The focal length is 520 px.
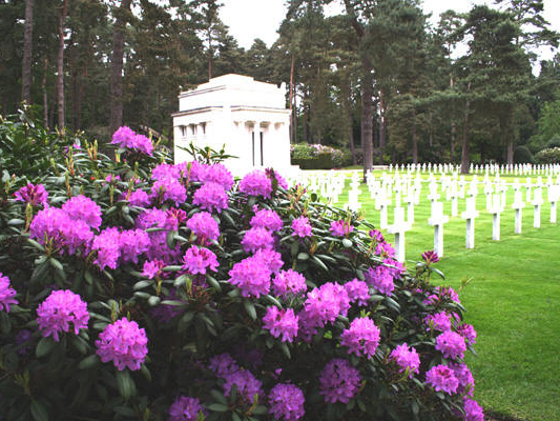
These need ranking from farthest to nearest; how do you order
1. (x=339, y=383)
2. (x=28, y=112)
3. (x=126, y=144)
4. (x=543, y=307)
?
(x=543, y=307) > (x=28, y=112) > (x=126, y=144) > (x=339, y=383)

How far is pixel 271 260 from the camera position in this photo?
207 centimetres

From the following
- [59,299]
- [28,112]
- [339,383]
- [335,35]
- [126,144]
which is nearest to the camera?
[59,299]

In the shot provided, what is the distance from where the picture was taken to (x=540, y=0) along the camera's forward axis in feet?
129

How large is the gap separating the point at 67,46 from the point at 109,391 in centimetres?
4224

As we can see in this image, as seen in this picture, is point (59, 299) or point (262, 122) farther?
point (262, 122)

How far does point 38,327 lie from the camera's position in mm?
1765

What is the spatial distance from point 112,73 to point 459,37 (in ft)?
89.8

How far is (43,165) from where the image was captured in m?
2.97

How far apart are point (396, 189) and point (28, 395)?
561 inches

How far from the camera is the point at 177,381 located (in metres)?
2.02

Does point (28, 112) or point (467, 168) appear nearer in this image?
point (28, 112)

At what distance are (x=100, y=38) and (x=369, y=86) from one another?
29.5 meters

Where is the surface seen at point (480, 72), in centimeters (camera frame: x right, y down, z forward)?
(1359, -935, 3519)

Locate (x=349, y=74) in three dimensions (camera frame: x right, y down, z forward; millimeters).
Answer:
(4627, -9080, 34649)

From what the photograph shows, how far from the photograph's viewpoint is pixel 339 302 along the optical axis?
2.12 metres

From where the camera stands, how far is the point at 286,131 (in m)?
30.9

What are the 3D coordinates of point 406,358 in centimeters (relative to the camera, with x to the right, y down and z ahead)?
(53, 62, 216)

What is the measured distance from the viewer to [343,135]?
53.0 metres

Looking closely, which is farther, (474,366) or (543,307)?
(543,307)

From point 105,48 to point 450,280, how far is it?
164ft

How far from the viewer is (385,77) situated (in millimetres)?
26371

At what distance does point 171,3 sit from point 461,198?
1432cm
